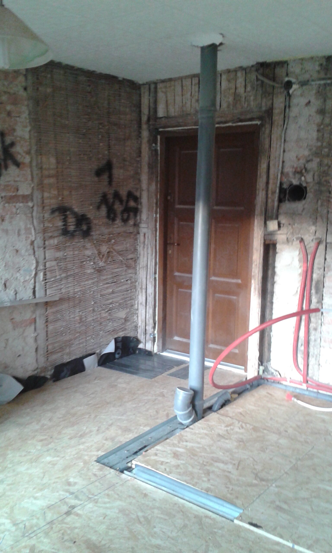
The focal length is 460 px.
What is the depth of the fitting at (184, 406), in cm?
316.0
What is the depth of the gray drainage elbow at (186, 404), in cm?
316.0
